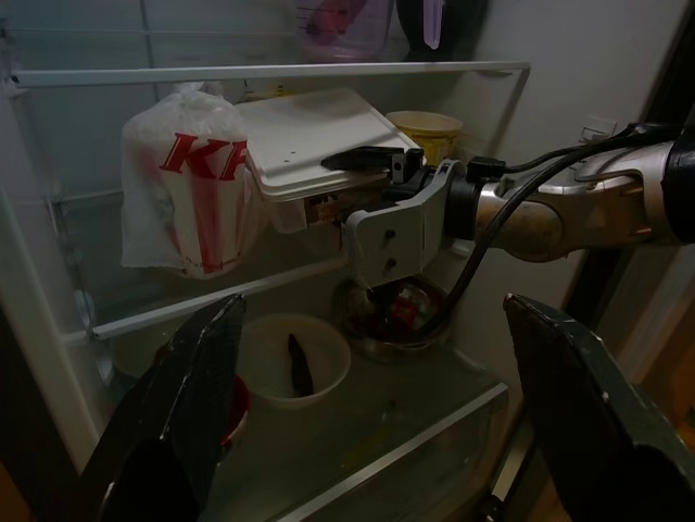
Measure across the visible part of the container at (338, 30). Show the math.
Physical size ~ 8.6 cm
Edges: (297, 30), (388, 30)
Size in the image = 388 - 297 = 91 px
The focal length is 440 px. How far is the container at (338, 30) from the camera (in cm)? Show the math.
Depth = focal length * physical size / size in the image = 440 * 8.6 / 91 = 41.6 cm
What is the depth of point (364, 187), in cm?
39.6
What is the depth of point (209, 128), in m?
0.342
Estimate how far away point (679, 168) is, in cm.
22.7
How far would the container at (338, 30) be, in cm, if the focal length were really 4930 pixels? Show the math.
Depth = focal length * physical size / size in the image = 4930 * 8.6 / 91 = 465.9 cm
